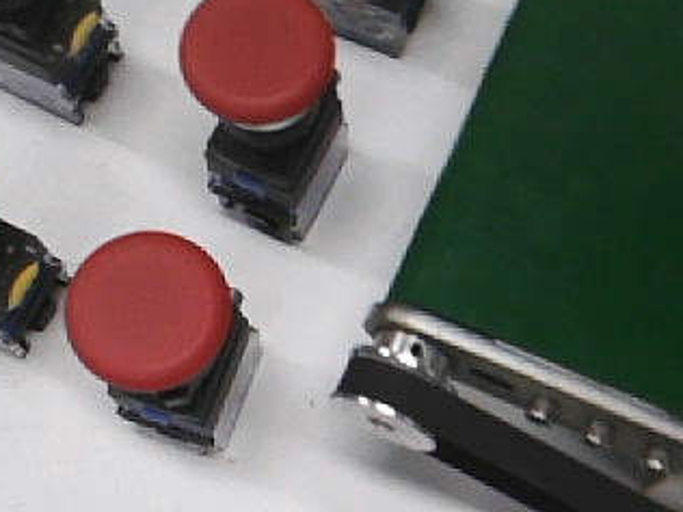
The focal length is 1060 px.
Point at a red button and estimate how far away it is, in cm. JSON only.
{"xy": [256, 42], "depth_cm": 26.1}
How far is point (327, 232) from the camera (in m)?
0.33
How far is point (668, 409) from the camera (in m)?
0.24
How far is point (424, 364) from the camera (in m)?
0.24
